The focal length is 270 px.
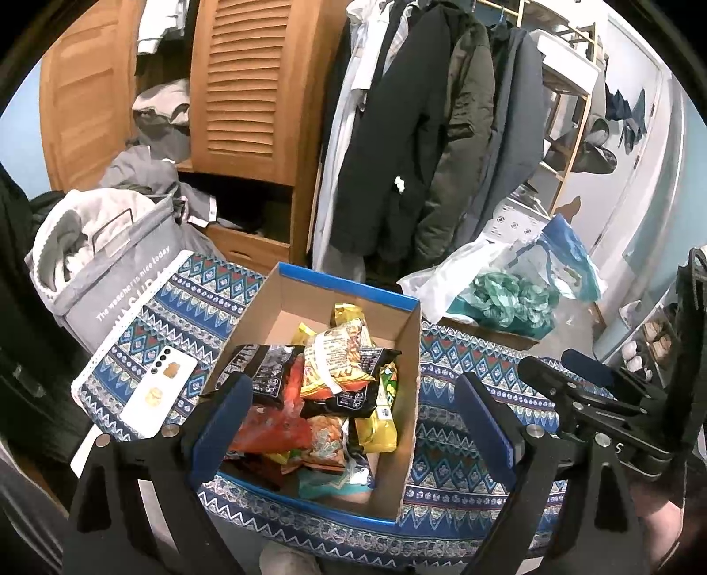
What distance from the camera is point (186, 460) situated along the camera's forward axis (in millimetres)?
58

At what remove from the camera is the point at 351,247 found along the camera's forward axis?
656 mm

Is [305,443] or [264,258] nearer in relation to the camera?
[305,443]

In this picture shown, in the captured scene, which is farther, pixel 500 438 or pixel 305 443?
pixel 305 443

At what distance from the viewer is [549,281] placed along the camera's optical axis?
0.52 metres

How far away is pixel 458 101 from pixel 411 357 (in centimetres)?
53.8

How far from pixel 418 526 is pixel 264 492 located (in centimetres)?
21.2

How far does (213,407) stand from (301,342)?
12.82 inches

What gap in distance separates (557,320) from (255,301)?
697 millimetres

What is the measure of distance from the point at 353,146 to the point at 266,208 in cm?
51.2

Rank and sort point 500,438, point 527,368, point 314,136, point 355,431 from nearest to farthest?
point 500,438 < point 527,368 < point 355,431 < point 314,136

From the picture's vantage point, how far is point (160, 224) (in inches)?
17.81

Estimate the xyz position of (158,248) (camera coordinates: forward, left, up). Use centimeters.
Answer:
(46.5, 41.2, 10.6)

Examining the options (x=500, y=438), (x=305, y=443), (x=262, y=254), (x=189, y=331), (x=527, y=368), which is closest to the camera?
(x=500, y=438)

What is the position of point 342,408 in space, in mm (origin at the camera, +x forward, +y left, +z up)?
(264, 10, -115)

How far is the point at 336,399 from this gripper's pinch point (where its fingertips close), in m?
0.16

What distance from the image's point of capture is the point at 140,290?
0.43 meters

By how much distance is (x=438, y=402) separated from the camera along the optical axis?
385 mm

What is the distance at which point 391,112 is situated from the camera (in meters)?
0.48

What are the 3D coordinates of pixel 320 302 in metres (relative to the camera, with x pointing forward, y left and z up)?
(0.443, 0.052, -0.008)

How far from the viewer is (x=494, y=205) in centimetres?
54.1

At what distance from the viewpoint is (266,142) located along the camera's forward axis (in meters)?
0.62

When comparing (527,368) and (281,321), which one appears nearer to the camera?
(527,368)

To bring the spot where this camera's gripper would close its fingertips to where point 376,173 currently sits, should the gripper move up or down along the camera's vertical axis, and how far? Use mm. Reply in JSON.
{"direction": "up", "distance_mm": 314}

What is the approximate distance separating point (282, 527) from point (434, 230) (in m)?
0.62

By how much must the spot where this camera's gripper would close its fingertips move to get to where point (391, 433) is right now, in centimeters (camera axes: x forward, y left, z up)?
(14.5, -4.5, -11.8)

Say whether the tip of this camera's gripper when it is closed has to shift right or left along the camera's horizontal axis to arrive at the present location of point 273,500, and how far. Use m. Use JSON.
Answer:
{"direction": "left", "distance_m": 0.097}
